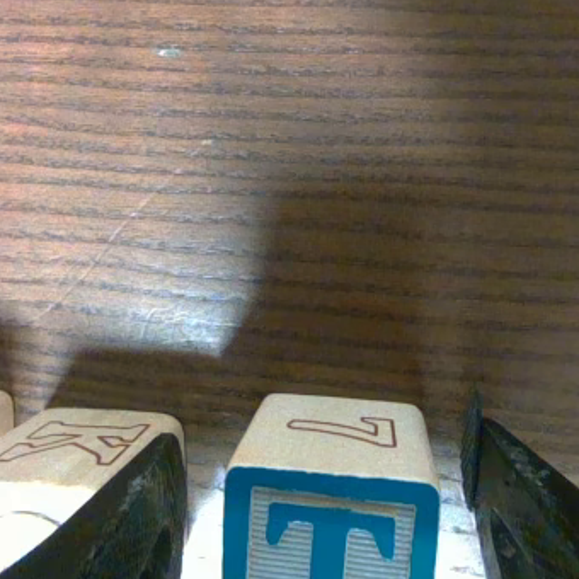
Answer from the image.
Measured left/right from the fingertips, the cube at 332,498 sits 0.3 centimetres right.
